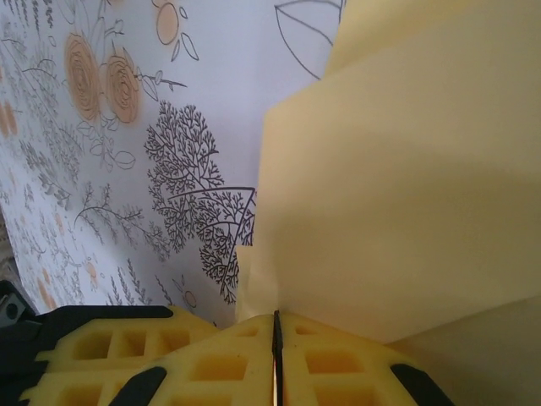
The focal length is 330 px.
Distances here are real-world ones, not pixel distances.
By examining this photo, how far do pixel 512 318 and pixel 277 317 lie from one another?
50mm

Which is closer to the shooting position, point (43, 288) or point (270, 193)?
point (270, 193)

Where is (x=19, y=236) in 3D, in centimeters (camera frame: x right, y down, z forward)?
(-31.2, 4.1, 40.1)

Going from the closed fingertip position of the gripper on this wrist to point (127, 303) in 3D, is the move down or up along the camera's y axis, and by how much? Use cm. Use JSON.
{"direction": "down", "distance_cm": 2.3}

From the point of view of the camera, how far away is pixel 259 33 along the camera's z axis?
0.080 meters

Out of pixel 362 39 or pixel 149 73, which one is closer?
pixel 362 39

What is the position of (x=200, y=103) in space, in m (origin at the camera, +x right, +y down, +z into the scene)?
(-0.022, -0.030, 0.101)

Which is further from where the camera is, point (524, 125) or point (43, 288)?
point (43, 288)

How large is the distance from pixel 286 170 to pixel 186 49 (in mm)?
52

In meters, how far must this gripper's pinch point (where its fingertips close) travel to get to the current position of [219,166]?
0.051

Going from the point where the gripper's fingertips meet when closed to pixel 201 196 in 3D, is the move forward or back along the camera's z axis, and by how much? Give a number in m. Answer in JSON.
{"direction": "forward", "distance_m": 0.020}

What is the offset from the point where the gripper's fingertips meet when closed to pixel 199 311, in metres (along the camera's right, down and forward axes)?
(-0.032, 0.009, 0.043)

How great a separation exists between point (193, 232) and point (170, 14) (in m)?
0.072

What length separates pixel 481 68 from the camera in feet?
0.164

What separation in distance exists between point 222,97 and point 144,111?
47mm

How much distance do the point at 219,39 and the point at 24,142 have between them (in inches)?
10.19

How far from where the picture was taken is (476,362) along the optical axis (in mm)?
61

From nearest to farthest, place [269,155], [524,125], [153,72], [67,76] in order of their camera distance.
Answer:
[524,125] → [269,155] → [153,72] → [67,76]

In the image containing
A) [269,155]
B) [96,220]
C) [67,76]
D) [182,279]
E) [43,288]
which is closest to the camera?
[269,155]

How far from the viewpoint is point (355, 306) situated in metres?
0.075

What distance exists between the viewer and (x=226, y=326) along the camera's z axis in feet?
0.407

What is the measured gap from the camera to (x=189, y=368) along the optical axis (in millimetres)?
62

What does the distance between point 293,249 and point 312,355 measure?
2.5 cm

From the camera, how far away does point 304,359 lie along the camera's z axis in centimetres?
6.5

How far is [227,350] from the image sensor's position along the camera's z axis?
0.229 feet

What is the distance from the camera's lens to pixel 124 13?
11.8 cm

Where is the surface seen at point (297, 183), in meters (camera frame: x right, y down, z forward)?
(0.006, -0.005, 0.078)
